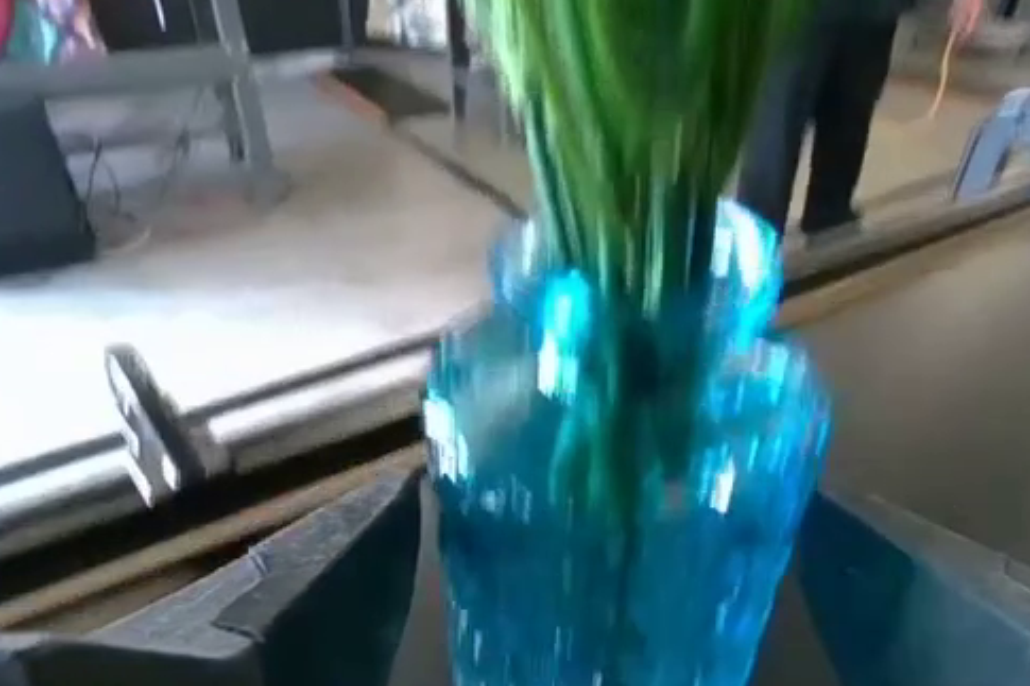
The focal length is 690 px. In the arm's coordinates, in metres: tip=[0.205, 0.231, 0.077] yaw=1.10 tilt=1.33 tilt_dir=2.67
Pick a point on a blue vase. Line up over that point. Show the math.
Blue vase: pixel (621, 508)
Spot straight below the gripper: below the picture
Offset right in the picture: about -0.001 m
Offset up in the picture: about -0.020 m (measured in the arm's xy plane; from this camera angle, the point appears above the landing spot)
Picture right, in the arm's axes = (cos(yaw), sin(yaw)) = (cos(1.10), sin(1.10)) = (0.454, 0.891)
Picture up, in the arm's axes = (-sin(yaw), cos(yaw)) = (-0.891, 0.454)
Move = offset right * picture right + offset up * picture up = -0.001 * (0.454, 0.891) + (-0.020) * (-0.891, 0.454) = (0.017, -0.010) m
New position = tip + move = (0.205, 0.231) + (0.017, -0.010) = (0.222, 0.221) m
Length of the move = sqrt(0.017^2 + (-0.010)^2) = 0.01972 m
Lined up before moving (within 0.02 m)? 0.01972 < 0.02, so yes
